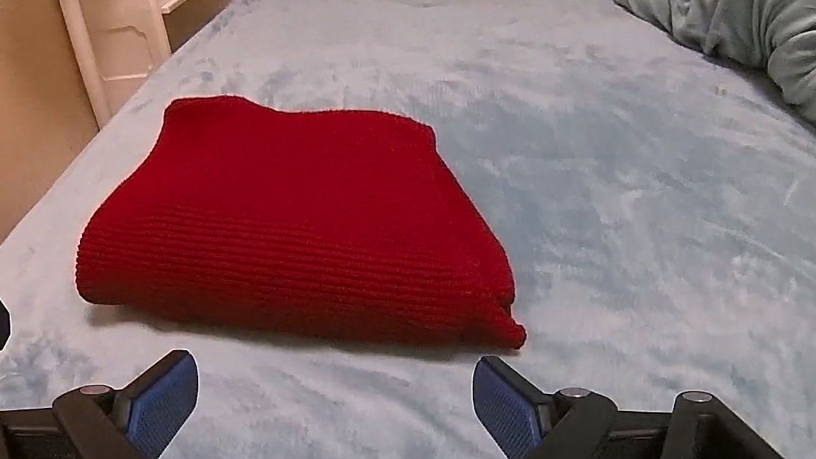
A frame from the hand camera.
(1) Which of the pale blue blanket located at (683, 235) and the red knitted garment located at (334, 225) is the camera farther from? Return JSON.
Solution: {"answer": "pale blue blanket"}
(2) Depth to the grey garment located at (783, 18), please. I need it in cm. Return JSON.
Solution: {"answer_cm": 56}
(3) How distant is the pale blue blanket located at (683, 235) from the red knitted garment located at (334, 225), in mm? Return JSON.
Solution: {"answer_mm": 333}
